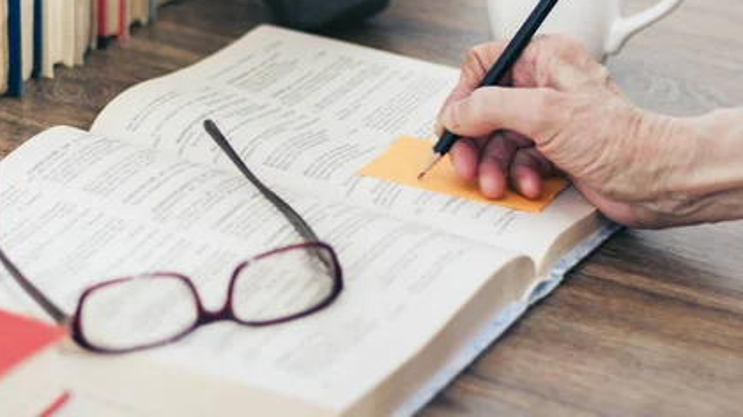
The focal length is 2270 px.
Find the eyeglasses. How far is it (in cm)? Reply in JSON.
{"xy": [179, 297], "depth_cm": 98.6}
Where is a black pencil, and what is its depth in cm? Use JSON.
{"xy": [547, 4], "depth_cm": 112.5}
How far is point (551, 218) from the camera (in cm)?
107.9
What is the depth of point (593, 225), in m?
1.092
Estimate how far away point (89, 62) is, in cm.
125.7
